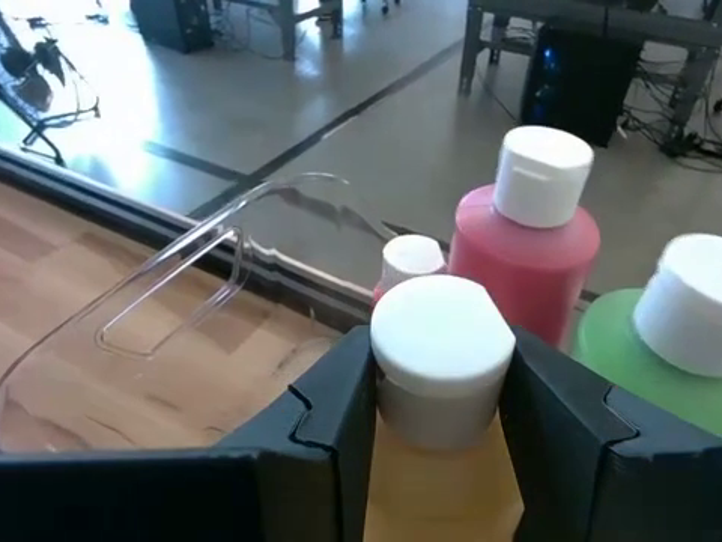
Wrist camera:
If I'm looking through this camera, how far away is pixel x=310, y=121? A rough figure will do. 246 centimeters.
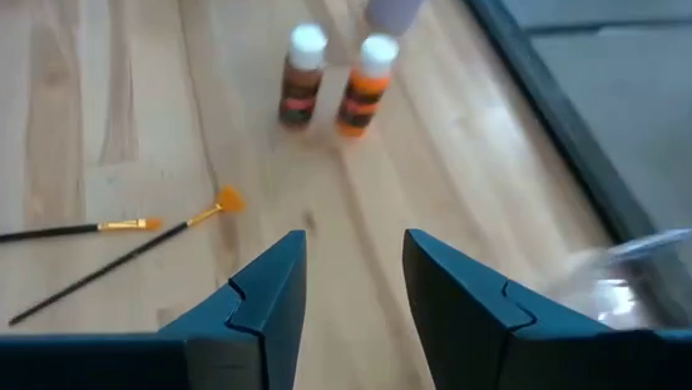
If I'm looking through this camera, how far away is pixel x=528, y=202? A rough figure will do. 40 centimeters.
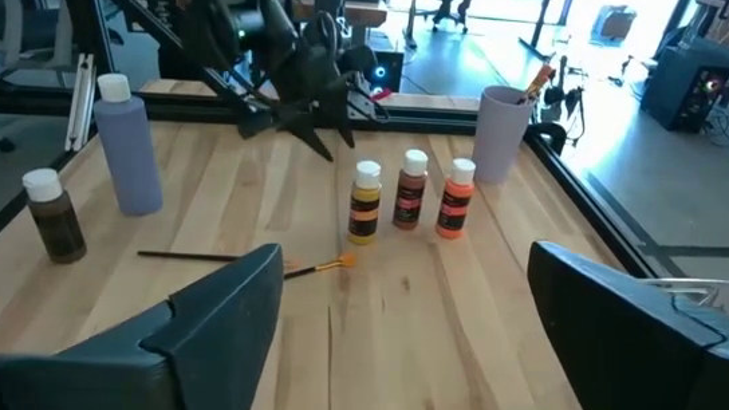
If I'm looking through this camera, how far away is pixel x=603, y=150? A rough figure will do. 270 centimeters.
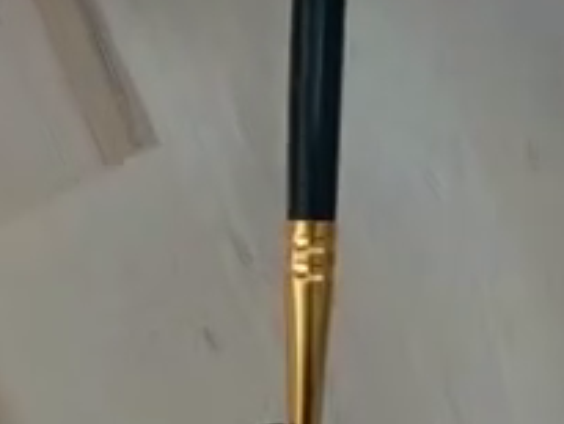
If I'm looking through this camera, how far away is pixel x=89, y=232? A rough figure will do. 16 centimeters.
